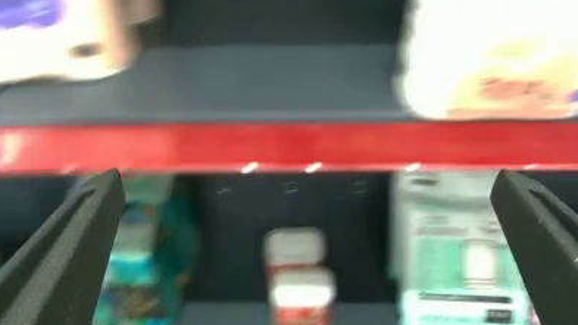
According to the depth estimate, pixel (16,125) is 40.4 centimeters from the camera.
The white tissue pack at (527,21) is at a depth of 35.7 centimeters.
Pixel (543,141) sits 41.2 centimeters from the camera.
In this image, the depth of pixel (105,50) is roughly 44.8 centimeters.
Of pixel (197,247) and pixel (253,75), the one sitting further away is pixel (197,247).
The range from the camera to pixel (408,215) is 69.7 centimeters.
